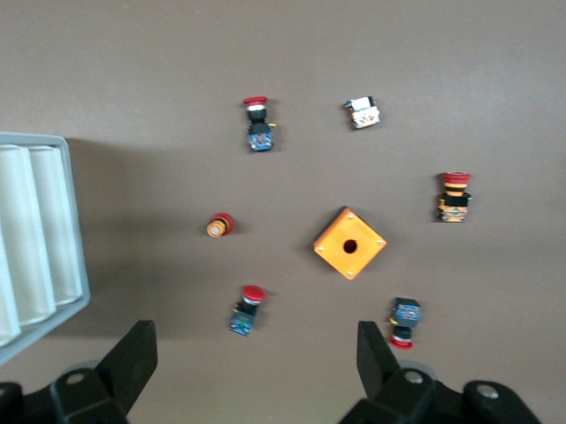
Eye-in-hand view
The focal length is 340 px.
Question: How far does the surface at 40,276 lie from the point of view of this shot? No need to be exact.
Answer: 49 cm

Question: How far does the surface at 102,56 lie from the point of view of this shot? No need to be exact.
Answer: 52 cm

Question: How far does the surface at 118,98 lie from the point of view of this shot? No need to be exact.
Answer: 53 cm

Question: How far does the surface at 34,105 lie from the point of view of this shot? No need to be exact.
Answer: 54 cm

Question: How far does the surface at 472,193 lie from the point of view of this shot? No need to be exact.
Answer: 54 cm

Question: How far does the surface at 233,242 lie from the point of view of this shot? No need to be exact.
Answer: 57 cm

